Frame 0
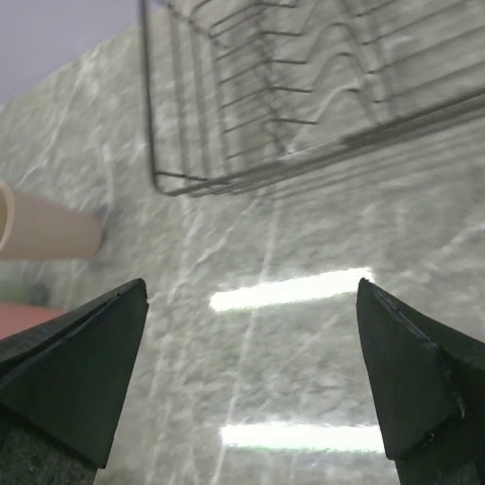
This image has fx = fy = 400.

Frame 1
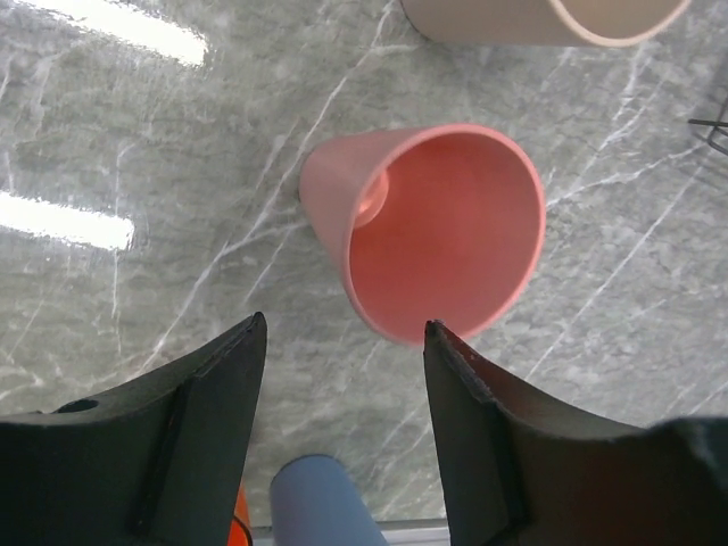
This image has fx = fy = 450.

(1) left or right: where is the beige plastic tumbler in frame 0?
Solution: left
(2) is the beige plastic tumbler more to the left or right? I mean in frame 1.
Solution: right
